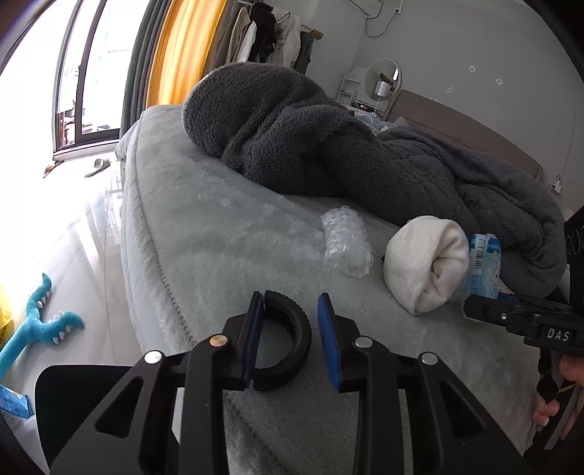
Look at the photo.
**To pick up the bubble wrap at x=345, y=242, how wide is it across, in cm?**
Roughly 3.4 centimetres.

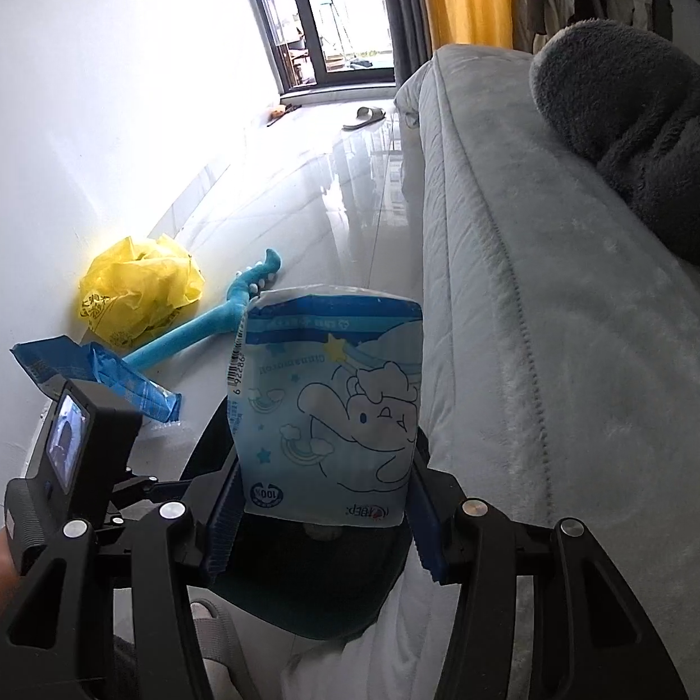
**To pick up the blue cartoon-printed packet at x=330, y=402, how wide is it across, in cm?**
Roughly 5.7 centimetres.

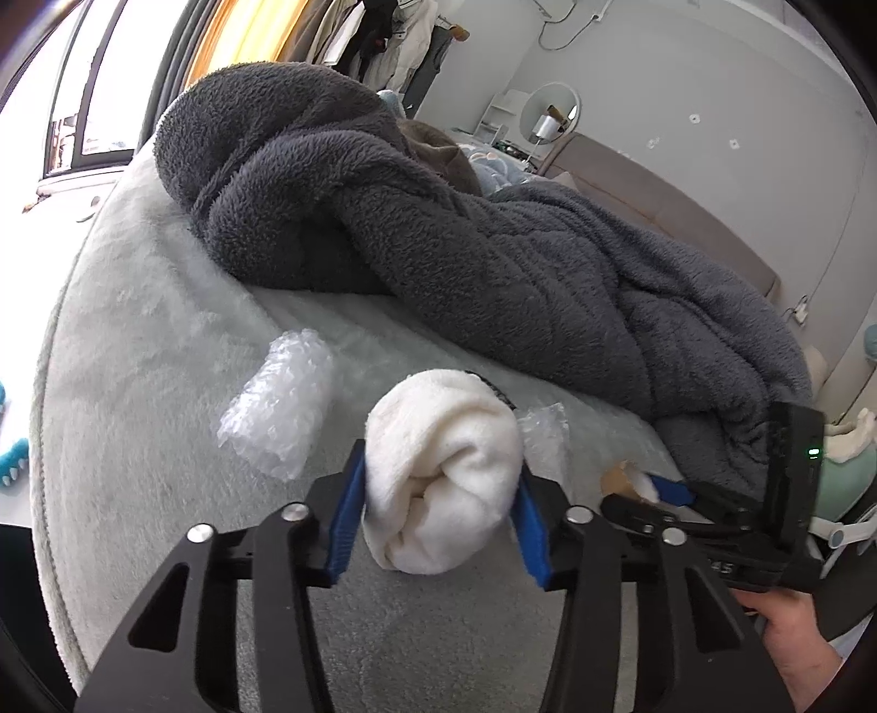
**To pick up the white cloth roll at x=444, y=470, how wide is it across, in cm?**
Roughly 4.6 centimetres.

